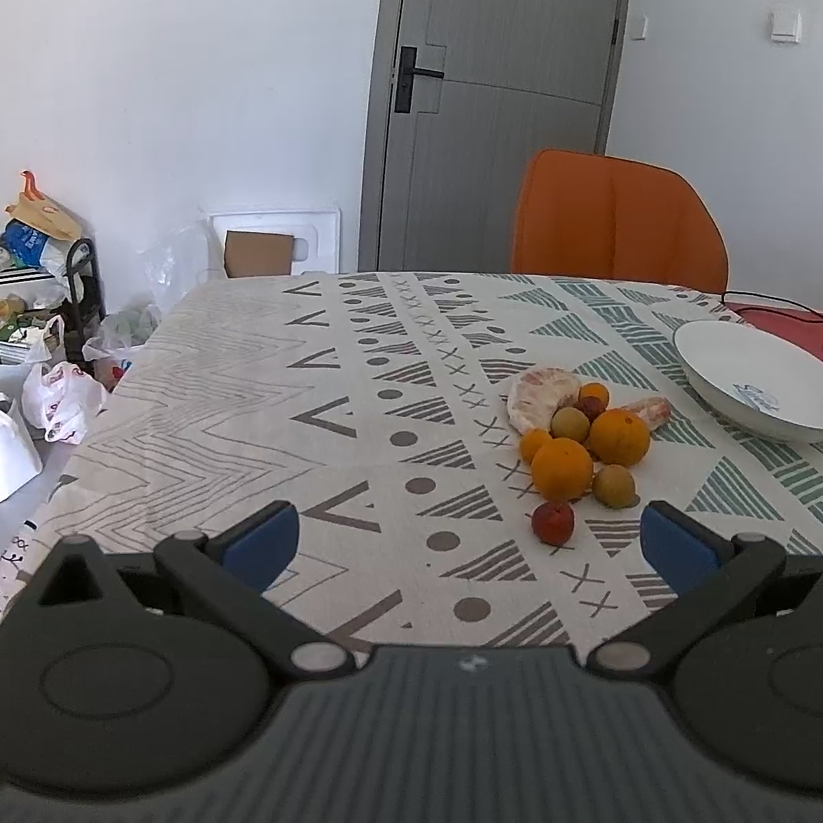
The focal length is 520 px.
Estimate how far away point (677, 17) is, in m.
1.268
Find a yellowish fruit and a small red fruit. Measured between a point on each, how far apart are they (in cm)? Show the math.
Yellowish fruit: at (614, 487), depth ≈ 30.7 cm
Small red fruit: at (552, 522), depth ≈ 27.8 cm
Offset across the image ≈ 4.5 cm
Depth offset = 30.7 - 27.8 = 2.9 cm
Straight-line distance = √(offset across the image² + depth offset²) = √(4.5² + 2.9²) = 5.4 cm
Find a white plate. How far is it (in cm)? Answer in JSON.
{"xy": [761, 380], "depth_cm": 48.2}
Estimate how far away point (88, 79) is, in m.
1.153
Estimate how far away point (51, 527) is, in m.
0.219
